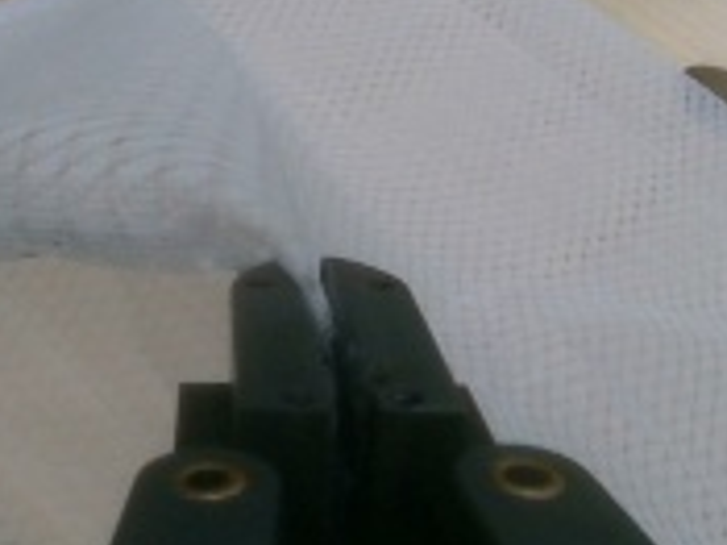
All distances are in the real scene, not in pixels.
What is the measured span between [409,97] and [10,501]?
0.685 ft

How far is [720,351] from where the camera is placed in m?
0.32

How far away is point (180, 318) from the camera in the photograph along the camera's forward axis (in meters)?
0.26

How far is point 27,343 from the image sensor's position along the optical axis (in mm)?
243

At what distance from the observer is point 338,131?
32.6 centimetres

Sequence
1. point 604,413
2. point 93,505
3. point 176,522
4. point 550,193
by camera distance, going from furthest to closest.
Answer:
point 550,193 → point 604,413 → point 93,505 → point 176,522

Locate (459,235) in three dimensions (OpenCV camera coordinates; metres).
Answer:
(0.031, -0.013, 0.314)

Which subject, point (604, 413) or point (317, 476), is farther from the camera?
point (604, 413)

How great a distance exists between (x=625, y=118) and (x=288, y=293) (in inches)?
11.77

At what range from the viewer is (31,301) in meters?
0.25

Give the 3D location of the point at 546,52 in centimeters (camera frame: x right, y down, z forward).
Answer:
(7.4, -9.1, 38.8)

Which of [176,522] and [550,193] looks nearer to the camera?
[176,522]

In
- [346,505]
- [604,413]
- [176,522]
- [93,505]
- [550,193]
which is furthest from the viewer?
[550,193]

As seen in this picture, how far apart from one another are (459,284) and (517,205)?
0.05 metres

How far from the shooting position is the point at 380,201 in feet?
1.02

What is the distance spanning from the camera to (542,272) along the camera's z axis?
0.32 m

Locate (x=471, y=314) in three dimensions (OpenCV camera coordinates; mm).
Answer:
(33, 13, 295)

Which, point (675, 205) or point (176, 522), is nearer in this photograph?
point (176, 522)

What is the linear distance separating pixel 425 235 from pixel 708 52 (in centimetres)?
19.8

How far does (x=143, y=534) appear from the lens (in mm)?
63

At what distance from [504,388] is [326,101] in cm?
12.4

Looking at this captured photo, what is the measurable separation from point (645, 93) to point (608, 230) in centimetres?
8.1

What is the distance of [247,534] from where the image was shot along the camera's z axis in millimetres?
64
